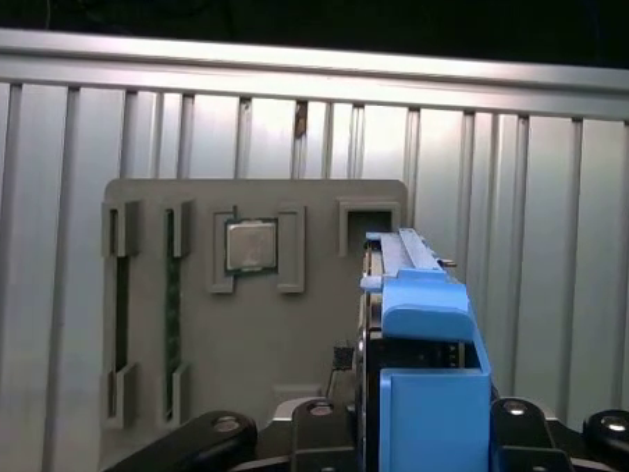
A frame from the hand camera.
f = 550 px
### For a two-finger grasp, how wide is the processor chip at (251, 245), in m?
0.033 m

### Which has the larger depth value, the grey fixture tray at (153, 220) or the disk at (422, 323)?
the grey fixture tray

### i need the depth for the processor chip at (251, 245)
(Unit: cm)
37.0 cm

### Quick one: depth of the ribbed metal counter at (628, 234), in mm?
402 mm

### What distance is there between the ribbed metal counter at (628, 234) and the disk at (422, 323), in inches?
13.3 in

